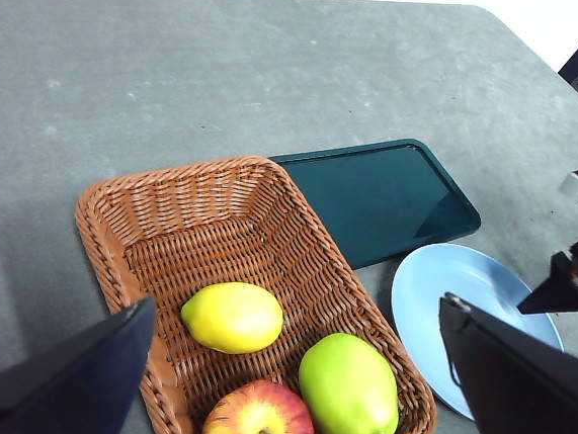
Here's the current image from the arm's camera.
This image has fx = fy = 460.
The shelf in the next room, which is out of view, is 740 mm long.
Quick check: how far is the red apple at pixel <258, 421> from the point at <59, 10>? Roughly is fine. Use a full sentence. The distance of the red apple at pixel <258, 421> from the point at <59, 10> is about 579 mm.
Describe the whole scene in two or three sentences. A brown woven basket holding a yellow lemon, a green fruit and a red and yellow fruit sits on a grey surface. Beside it are a dark green rectangular tray and a light blue plate. Dark, blurry gripper fingers reach in from the lower left and lower right, and another dark object shows at the right edge.
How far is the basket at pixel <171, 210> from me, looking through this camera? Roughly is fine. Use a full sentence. The basket at pixel <171, 210> sits 435 mm from the camera.
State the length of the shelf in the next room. 740 mm
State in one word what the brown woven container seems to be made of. Wicker
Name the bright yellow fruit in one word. Lemon
